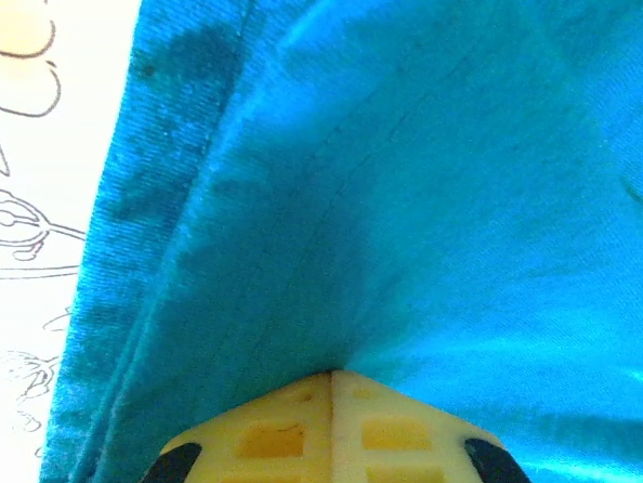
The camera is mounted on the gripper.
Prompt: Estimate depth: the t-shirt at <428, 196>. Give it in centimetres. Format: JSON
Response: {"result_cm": 7.5}

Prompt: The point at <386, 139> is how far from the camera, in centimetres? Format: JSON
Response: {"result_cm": 6.9}

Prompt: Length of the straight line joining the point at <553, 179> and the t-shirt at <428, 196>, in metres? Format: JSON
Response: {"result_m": 0.025}

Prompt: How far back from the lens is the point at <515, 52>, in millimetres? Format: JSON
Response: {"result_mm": 66}

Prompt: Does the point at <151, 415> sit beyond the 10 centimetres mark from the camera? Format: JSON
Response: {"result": false}

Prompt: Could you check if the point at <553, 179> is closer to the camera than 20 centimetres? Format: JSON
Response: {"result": true}

